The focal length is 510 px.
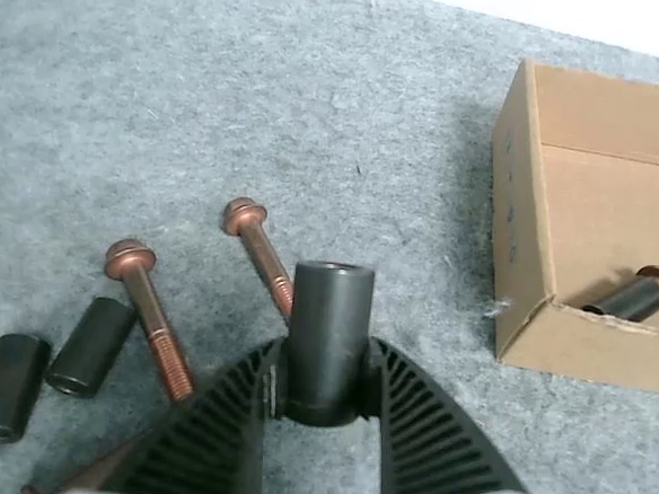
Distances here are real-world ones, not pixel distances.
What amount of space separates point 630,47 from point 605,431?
0.322m

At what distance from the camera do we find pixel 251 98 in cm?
30.5

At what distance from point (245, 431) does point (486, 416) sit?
13.0 cm

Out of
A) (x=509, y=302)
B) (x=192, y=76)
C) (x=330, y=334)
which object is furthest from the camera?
(x=192, y=76)

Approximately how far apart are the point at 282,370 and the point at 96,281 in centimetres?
13.0

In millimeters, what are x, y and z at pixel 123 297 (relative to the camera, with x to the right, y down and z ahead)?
(-85, 21, 213)

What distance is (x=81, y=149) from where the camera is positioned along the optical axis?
0.871 ft

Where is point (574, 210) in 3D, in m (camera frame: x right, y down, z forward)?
(0.130, -0.019, 0.266)

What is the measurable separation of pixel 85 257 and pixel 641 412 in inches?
9.42

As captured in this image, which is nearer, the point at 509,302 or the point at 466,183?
the point at 509,302

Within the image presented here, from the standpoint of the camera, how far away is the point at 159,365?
0.190m

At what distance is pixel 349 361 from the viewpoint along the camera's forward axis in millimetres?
122

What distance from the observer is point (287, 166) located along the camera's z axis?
0.889 feet

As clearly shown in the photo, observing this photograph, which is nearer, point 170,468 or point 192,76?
point 170,468

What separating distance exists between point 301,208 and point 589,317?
0.138m

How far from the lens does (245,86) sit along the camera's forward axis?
1.025 feet

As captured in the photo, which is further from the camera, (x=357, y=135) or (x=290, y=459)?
(x=357, y=135)

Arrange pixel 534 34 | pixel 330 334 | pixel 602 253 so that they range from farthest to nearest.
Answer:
pixel 534 34 → pixel 602 253 → pixel 330 334

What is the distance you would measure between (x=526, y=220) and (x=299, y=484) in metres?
0.132

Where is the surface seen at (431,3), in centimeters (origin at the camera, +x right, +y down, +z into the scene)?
(8.0, -19.0, 40.1)

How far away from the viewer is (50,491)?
6.44 inches

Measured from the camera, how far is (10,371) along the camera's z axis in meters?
0.179

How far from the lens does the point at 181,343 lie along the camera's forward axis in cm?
20.2
